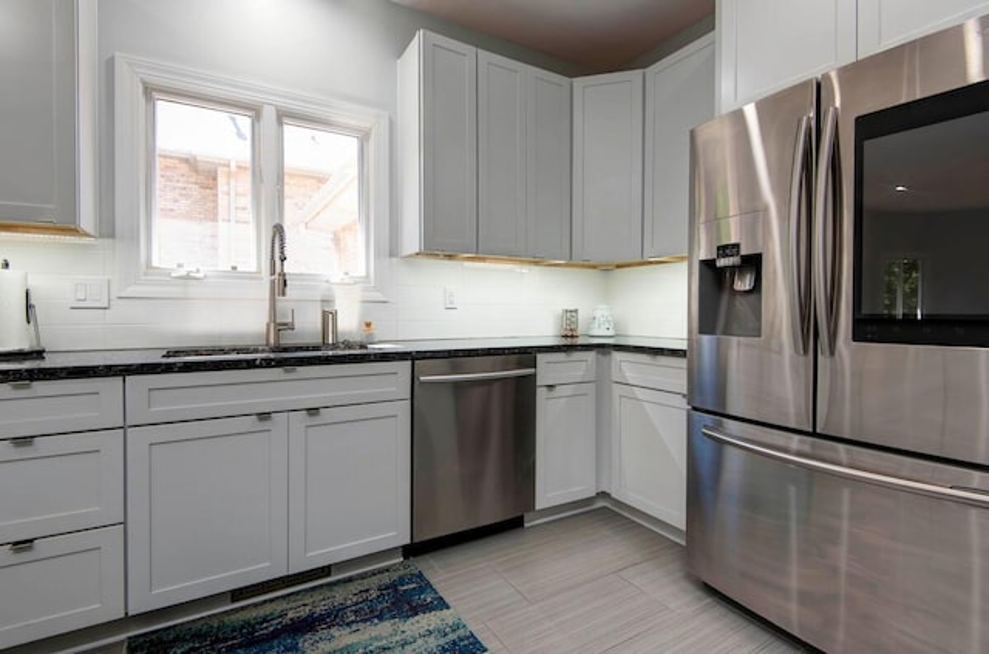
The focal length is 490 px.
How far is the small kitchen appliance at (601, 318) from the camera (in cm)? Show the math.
Edges: (601, 305), (601, 336)
Actual size ≈ 21.2 cm
Apparent size = 336 - 305 = 31 px
Depth = focal length · actual size / apparent size = 490 · 21.2 / 31 = 335.1 cm
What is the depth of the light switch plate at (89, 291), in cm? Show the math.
Edges: (68, 293), (110, 293)
Actual size ≈ 17.2 cm
Apparent size = 110 - 68 = 42 px
Depth = focal length · actual size / apparent size = 490 · 17.2 / 42 = 200.7 cm
